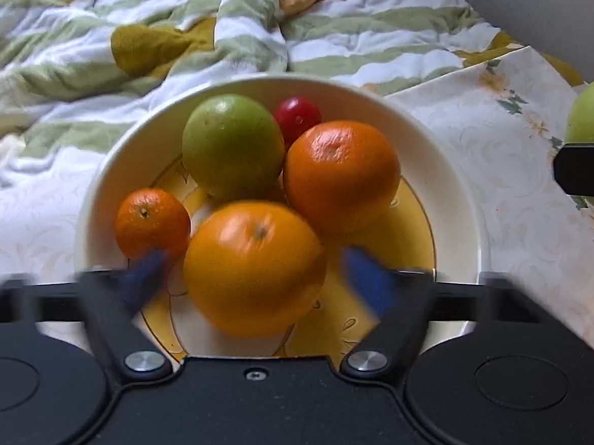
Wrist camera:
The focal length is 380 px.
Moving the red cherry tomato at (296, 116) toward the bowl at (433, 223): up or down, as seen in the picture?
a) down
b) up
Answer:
a
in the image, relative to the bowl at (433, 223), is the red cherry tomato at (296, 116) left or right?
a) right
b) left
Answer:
b
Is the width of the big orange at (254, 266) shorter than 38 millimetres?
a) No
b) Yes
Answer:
a
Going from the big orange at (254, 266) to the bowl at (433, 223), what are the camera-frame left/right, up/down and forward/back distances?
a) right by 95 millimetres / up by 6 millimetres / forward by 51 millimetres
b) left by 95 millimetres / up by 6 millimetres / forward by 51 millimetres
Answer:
a
